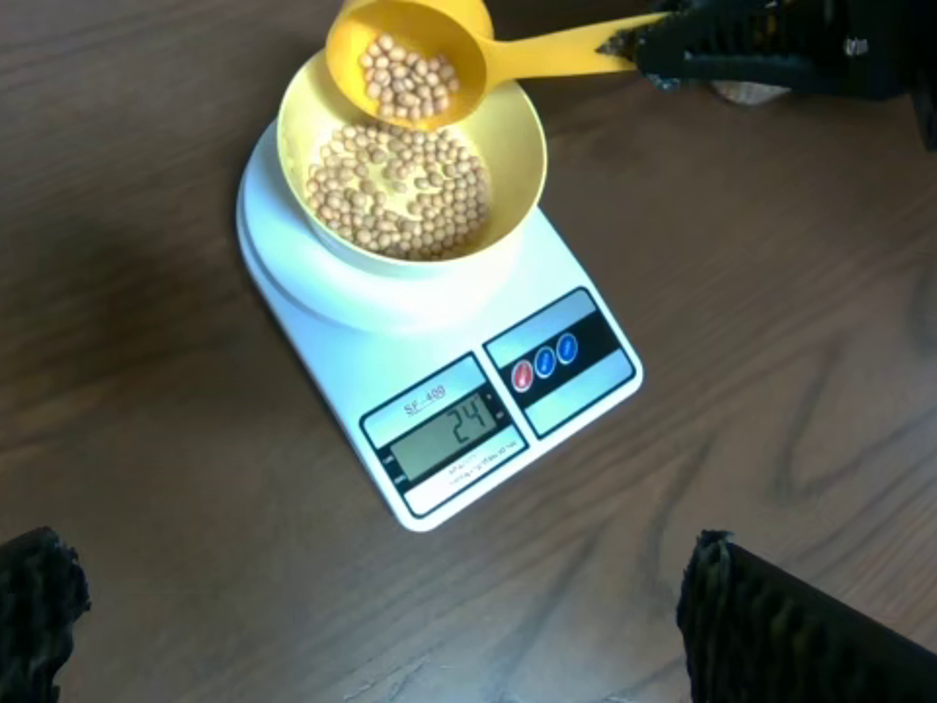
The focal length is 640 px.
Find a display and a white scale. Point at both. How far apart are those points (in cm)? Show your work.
Display: at (463, 422), depth ≈ 31.0 cm
White scale: at (467, 368), depth ≈ 31.3 cm
Offset in the image plane ≈ 2.7 cm
Depth offset = 31.3 - 31.0 = 0.3 cm
Distance = √(offset in the image plane² + depth offset²) = √(2.7² + 0.3²) = 2.7 cm
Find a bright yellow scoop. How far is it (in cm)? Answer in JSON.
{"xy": [492, 57], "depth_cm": 23.0}
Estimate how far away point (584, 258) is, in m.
0.365
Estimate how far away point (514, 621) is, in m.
0.303
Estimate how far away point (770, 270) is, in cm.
37.9
